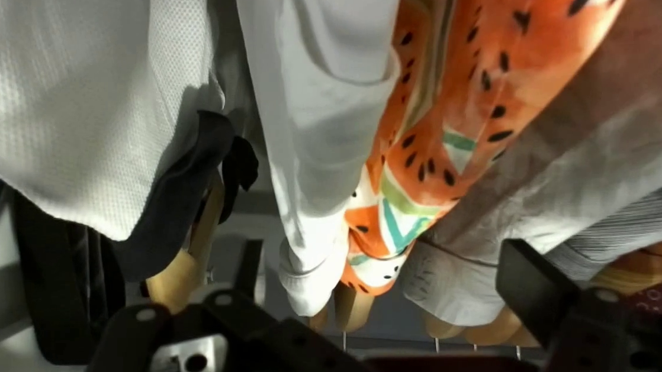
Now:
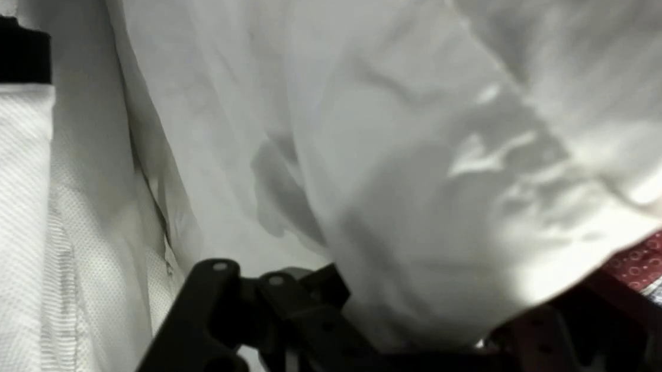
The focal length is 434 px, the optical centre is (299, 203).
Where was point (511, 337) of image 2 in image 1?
on the gripper
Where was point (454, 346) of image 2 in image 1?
on the gripper
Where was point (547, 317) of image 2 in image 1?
on the gripper
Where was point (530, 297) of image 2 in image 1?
moved
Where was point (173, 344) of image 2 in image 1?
on the gripper
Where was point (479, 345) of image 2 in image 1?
on the gripper
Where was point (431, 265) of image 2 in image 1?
moved
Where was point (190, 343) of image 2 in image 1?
on the gripper
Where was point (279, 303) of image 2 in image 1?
on the gripper
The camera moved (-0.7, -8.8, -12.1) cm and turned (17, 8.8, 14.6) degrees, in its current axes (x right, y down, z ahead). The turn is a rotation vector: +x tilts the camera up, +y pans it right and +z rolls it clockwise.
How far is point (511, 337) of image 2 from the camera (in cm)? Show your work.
Match in image 1: it moves with the camera, so can't triangulate
Depth ≈ 9.0 cm
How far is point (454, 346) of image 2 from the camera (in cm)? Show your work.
Match in image 1: it moves with the camera, so can't triangulate
Depth ≈ 9.8 cm
